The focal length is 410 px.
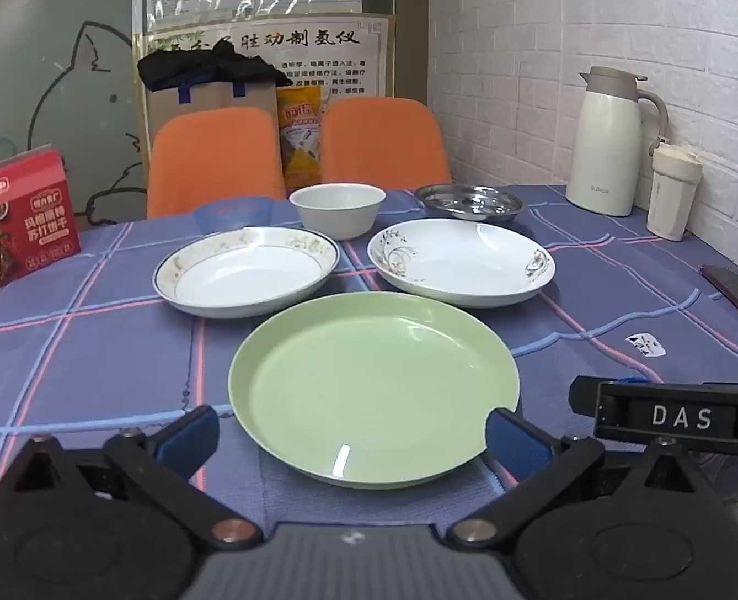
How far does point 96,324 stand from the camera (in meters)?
0.319

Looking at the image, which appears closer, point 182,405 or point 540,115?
point 182,405

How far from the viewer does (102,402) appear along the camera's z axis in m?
0.236

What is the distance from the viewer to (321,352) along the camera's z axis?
293mm

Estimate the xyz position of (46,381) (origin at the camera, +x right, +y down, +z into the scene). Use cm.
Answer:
(-25.6, 6.3, 24.7)

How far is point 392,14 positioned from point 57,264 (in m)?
1.411

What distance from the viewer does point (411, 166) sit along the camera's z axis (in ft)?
3.621

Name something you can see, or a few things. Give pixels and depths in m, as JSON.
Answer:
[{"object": "cat drawing", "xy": [52, 99], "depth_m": 1.086}]

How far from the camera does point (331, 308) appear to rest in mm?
323

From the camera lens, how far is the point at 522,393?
25.4 cm

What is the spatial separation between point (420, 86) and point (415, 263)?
4.317 feet

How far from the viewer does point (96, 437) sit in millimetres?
209

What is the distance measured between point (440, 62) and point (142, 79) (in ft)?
3.398

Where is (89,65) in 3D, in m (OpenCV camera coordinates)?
(-1.033, -0.887, 1.083)

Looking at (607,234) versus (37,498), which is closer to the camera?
(37,498)

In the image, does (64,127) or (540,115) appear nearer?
(540,115)

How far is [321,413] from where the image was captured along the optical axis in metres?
0.241

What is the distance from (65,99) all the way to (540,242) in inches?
65.41
